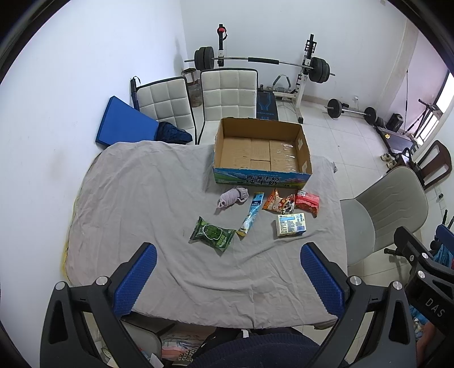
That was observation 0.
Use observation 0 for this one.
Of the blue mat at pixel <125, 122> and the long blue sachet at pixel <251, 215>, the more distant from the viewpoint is the blue mat.
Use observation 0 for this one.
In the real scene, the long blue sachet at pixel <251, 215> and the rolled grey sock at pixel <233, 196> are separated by 3.4 inches, point to point.
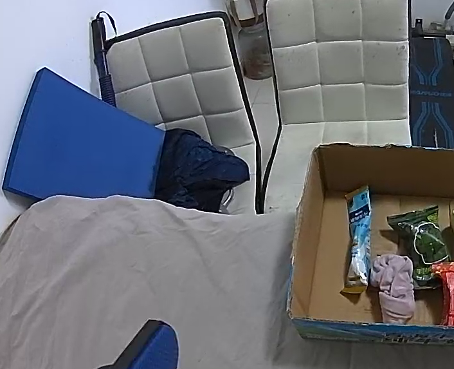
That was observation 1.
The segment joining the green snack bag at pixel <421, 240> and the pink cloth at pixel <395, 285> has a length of 3.2 inches.
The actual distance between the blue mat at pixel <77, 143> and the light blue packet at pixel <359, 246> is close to 27.3 inches.
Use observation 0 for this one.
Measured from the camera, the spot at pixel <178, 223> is 21.8 inches away.
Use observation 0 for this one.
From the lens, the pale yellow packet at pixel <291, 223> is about 20.0 inches away.
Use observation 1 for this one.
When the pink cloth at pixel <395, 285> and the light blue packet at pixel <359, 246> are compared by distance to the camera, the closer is the pink cloth.
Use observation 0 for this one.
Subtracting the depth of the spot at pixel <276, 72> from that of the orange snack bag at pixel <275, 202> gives -46.3 inches.
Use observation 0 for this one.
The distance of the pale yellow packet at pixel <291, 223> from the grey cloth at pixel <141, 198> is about 21.1 inches.
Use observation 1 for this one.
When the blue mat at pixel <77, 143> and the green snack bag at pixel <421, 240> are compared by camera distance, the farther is the blue mat.
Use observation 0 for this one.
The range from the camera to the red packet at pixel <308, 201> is 22.1 inches.
